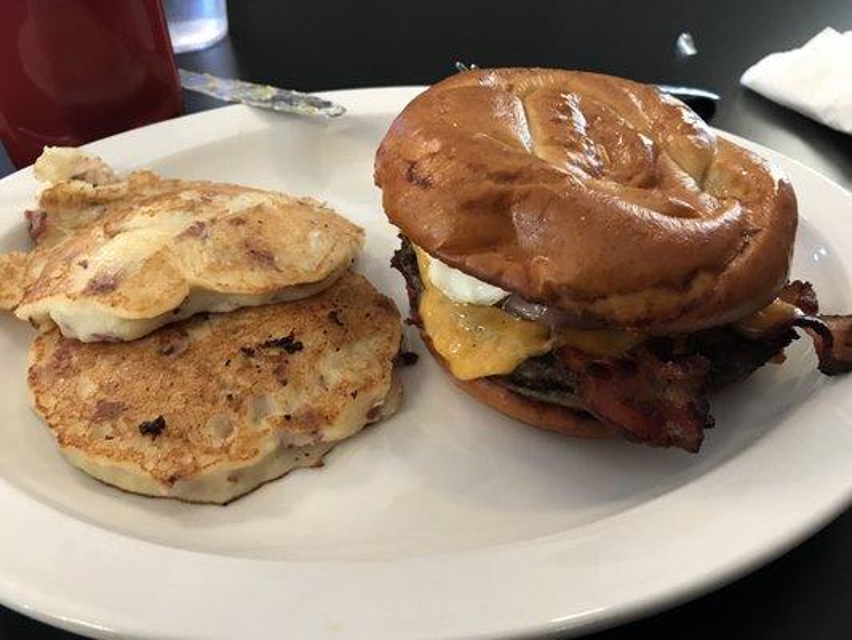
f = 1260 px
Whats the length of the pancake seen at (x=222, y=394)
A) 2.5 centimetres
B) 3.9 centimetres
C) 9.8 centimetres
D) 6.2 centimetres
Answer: C) 9.8 centimetres
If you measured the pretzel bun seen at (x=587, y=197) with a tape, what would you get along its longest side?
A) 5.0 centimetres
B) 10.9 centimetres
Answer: B) 10.9 centimetres
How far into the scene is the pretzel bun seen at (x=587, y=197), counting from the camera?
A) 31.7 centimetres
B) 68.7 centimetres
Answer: A) 31.7 centimetres
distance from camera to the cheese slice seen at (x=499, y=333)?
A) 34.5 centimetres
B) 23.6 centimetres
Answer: A) 34.5 centimetres
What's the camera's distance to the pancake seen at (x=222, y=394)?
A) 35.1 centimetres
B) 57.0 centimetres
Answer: A) 35.1 centimetres
